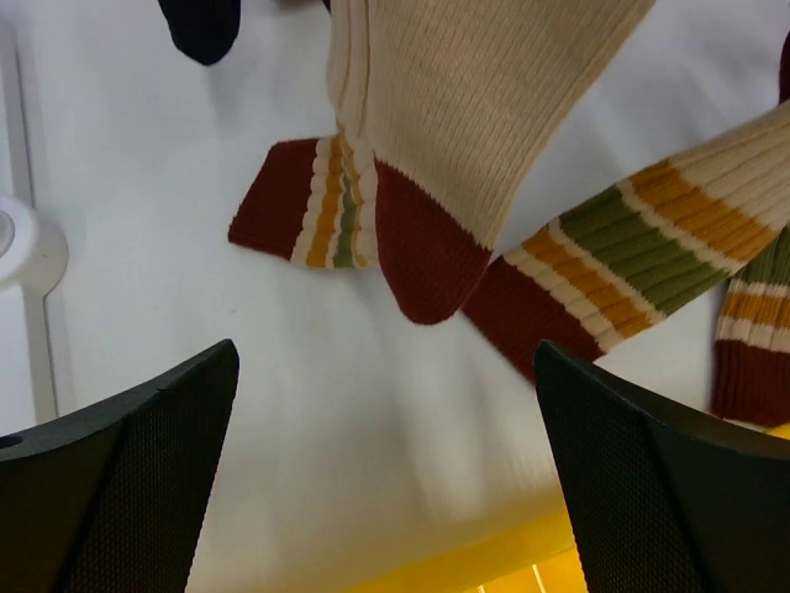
Should the hand be moved left or right to match up with the striped sock seen at 612,266?
right
How far forward is the striped sock seen at 612,266, measured from the fingertips along where the gripper points? Measure in centimetres. Just the number.
6.2
